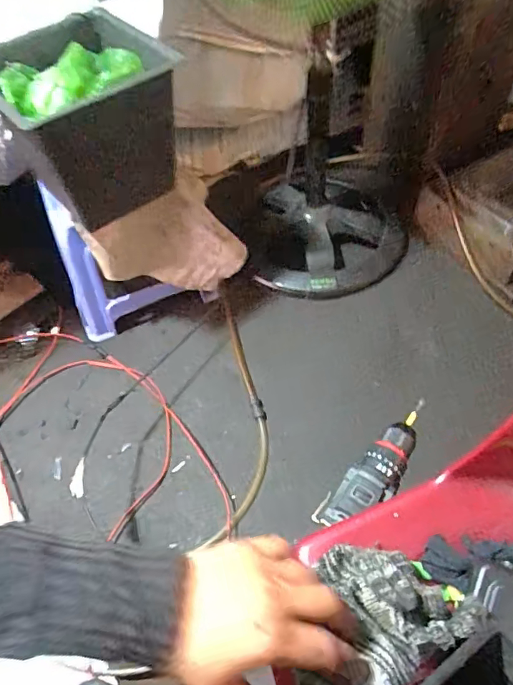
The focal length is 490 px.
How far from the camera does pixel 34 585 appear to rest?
0.917 ft

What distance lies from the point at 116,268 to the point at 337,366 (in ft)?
1.666

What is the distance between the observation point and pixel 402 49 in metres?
1.206

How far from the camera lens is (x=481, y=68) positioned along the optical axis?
128.0 cm

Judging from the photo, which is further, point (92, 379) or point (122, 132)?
point (92, 379)

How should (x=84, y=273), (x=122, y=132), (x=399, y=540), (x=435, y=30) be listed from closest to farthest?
1. (x=399, y=540)
2. (x=122, y=132)
3. (x=84, y=273)
4. (x=435, y=30)

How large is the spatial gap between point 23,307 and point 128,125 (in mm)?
472

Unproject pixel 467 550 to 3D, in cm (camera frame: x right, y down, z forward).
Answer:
(17.9, 17.7, 41.7)

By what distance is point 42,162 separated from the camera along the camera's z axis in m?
0.882

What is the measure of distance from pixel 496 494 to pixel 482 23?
1168 mm

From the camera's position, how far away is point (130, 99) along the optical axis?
2.308ft

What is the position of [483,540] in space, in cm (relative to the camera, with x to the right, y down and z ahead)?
(19.5, 16.9, 42.1)

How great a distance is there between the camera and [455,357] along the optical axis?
1.033 metres

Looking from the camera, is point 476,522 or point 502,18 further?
point 502,18

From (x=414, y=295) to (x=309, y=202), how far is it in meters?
0.311

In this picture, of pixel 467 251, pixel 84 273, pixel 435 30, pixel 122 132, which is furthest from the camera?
pixel 435 30

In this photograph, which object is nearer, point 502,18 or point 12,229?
point 12,229

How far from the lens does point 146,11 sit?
0.837 m

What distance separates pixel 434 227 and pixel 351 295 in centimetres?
23.2

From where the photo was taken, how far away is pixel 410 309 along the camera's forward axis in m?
1.027

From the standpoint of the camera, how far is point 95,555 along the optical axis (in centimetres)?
29.8

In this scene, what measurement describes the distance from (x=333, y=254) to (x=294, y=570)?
845mm

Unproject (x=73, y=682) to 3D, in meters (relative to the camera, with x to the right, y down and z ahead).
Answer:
(-0.228, 0.423, 0.614)
